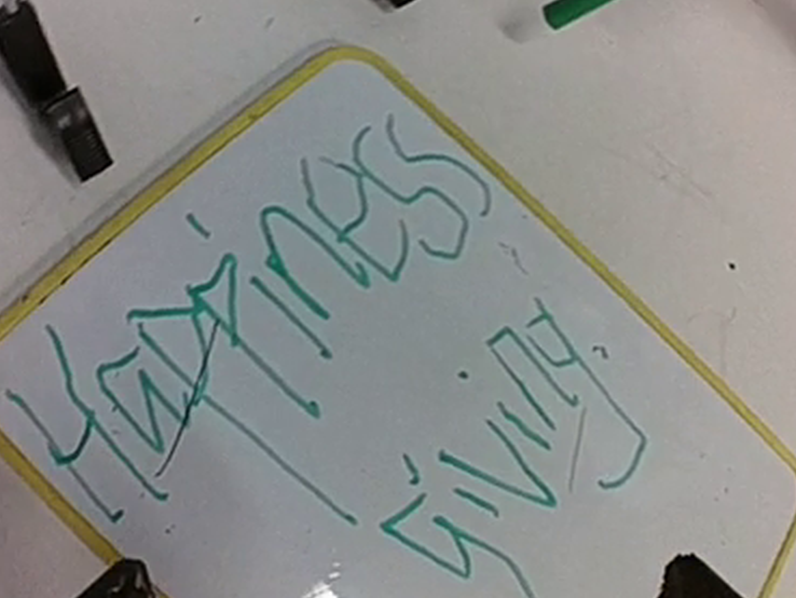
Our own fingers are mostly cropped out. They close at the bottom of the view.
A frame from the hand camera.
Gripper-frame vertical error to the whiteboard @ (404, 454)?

Shift 90 millimeters down.

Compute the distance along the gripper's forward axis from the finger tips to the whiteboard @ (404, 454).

Around 125 millimeters to go.

